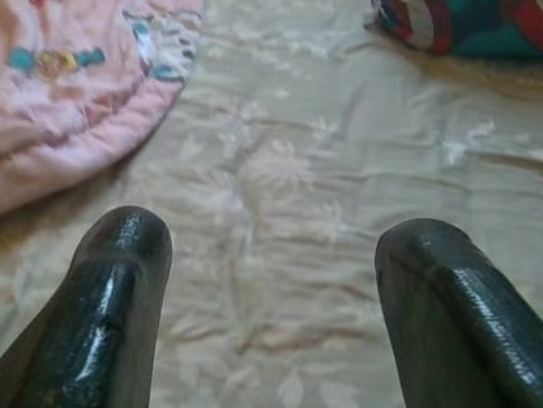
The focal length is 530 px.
Hey, which is nearer the camera, pixel (321, 88) or pixel (316, 302)?
Pixel (316, 302)
Out of pixel (236, 358) and pixel (283, 103), which one is the farther away?
Pixel (283, 103)
Need depth of pixel (265, 372) from the camera. A rough figure will do.
0.42 m
How far is pixel (461, 60) from me, looking through this camera? A rough figure will do.
0.90 m
How far off is pixel (518, 139) from whoever took this picture? A rough figure will do.
0.77 m
Pixel (283, 103) to pixel (316, 302), how far? A rough figure will do.
0.33 m
Estimate, in the real 3D scene, the distance from pixel (236, 358) to pixel (321, 88). A rough figure will do.
0.46 m
